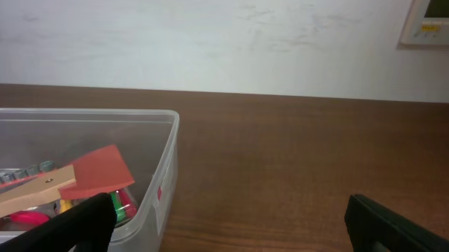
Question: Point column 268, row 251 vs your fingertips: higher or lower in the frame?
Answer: Lower.

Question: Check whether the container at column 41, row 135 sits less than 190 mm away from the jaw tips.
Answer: No.

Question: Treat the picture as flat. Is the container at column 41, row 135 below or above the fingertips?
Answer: Above.

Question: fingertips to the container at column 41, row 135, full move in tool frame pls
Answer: 265 mm to the left, 90 mm down and 219 mm forward.

